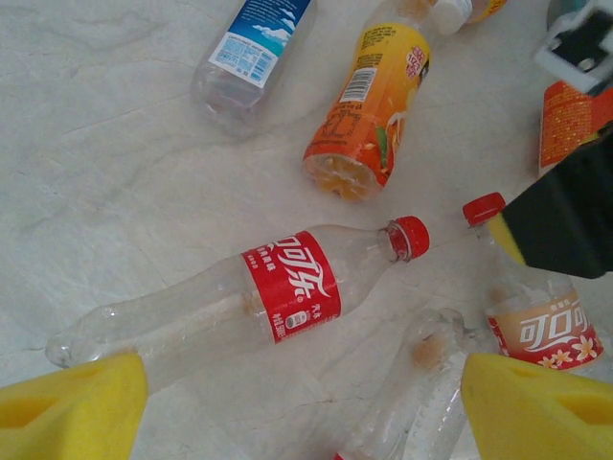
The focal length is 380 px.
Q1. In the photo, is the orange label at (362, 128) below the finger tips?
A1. no

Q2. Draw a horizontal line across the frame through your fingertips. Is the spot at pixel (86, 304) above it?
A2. yes

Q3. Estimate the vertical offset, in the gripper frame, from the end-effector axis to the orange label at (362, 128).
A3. 2.4 centimeters up

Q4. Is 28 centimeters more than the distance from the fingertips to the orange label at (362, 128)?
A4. yes

